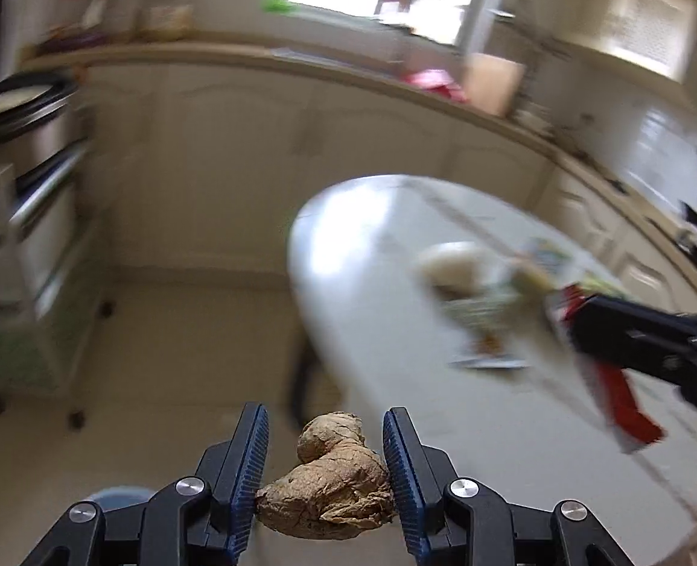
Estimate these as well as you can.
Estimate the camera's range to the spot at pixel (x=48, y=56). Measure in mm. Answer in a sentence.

The estimated depth of the spot at pixel (x=48, y=56) from the camera is 592 millimeters.

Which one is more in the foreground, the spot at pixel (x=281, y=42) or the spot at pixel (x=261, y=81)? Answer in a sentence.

In the comparison between the spot at pixel (x=281, y=42) and the spot at pixel (x=261, y=81), the closer to the camera is the spot at pixel (x=261, y=81).

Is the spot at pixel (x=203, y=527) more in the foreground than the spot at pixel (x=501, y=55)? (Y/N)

Y

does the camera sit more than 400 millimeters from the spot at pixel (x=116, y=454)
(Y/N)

Y

